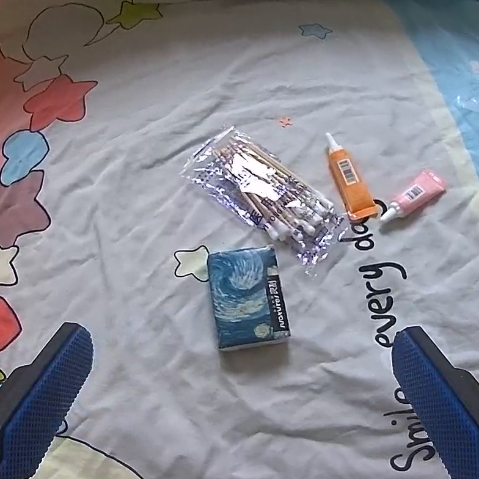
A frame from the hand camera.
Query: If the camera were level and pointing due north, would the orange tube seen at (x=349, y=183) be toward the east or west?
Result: East.
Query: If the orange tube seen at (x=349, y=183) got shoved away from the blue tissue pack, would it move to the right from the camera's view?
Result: Yes.
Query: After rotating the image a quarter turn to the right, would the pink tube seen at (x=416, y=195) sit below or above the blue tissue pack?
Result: Below.
